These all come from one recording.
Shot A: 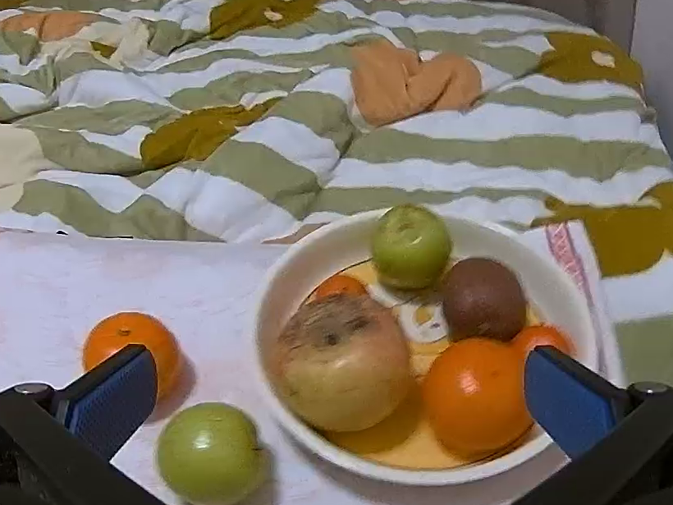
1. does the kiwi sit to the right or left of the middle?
right
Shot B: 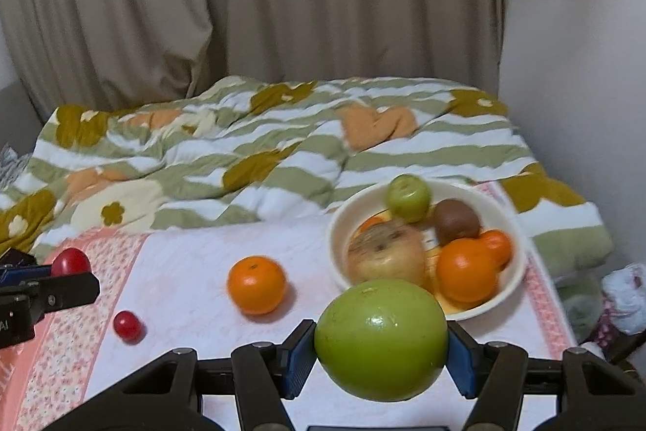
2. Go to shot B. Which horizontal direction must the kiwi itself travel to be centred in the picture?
left
